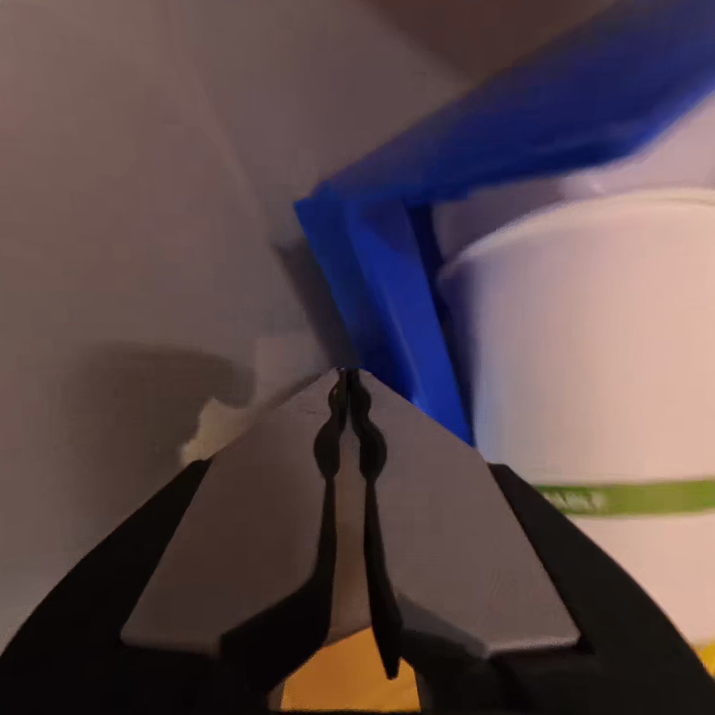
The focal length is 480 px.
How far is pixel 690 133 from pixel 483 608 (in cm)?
13.7

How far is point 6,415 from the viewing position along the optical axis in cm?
12.3

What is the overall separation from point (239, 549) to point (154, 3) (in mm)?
123

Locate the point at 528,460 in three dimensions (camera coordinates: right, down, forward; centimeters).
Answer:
(4.6, 2.9, 12.8)

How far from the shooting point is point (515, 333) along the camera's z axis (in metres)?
0.130

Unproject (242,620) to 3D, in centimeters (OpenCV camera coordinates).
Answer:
(-1.6, 3.6, 6.2)

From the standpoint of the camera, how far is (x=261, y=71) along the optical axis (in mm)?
138

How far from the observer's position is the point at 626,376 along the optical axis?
11.8 cm

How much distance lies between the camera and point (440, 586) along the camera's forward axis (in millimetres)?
67

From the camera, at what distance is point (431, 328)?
0.427 ft

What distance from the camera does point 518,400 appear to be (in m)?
0.130

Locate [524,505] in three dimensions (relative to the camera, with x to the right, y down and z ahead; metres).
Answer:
(0.030, 0.027, 0.083)

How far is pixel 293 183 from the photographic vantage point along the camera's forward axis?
15.1 centimetres

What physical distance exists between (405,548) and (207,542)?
0.104ft

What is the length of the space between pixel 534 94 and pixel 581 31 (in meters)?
0.085

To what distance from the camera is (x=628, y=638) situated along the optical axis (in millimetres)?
61
